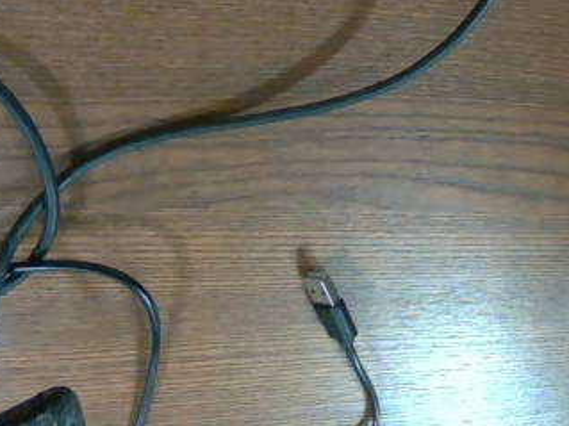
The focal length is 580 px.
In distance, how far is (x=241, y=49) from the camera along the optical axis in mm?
195

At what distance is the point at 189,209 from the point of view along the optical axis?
0.688ft

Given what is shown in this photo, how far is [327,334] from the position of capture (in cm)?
23.6

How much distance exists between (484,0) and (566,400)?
19.8 cm

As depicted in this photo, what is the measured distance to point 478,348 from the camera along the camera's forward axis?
9.90 inches

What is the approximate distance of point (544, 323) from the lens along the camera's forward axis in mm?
253

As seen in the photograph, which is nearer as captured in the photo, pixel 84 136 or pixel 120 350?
pixel 84 136

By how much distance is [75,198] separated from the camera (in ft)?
0.666

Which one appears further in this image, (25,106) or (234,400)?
(234,400)

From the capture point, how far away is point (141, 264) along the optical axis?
214mm

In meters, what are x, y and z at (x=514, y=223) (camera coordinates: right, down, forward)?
(0.097, 0.004, 0.234)

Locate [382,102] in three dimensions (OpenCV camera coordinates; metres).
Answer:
(0.036, -0.040, 0.208)

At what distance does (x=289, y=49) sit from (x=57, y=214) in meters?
0.093

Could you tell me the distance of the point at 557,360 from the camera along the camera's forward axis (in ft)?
0.861

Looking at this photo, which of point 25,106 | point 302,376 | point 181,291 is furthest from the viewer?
point 302,376

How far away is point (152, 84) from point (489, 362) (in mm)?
185

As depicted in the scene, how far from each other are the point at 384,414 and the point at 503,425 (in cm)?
6.6

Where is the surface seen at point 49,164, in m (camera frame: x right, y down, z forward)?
(-0.072, -0.015, 0.192)

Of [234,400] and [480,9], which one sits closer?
[480,9]

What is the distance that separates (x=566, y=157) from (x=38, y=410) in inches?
8.37

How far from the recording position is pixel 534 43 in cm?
21.0

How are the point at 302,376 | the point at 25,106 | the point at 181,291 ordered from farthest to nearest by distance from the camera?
the point at 302,376 > the point at 181,291 > the point at 25,106

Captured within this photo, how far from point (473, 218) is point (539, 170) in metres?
0.034
